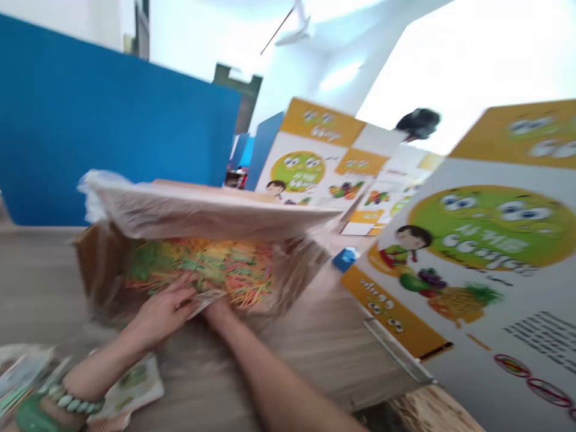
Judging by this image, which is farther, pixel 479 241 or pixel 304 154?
pixel 304 154

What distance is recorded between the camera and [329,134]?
62.1 centimetres

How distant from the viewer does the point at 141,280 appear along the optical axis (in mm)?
367

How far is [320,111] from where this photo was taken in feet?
1.84

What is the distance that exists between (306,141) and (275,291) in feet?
1.84

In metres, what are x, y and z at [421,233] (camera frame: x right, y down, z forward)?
(0.276, 0.051, 0.473)

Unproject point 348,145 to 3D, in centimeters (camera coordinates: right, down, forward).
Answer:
(18.4, -30.3, 67.5)

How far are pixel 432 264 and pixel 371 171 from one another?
50.0cm

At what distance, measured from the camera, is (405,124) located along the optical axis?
1.27 metres

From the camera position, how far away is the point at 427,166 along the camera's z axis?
1.03 metres

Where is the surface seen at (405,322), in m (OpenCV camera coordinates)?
(0.256, 0.318, 0.480)

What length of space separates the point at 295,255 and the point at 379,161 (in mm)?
629

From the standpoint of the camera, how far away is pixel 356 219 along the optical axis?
3.570ft

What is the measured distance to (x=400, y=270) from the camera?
0.49 meters

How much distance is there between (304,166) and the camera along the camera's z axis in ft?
2.17

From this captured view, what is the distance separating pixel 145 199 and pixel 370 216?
1.09 m

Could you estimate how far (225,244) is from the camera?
1.633 feet

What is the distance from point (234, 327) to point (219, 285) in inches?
3.85

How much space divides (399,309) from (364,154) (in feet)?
2.01
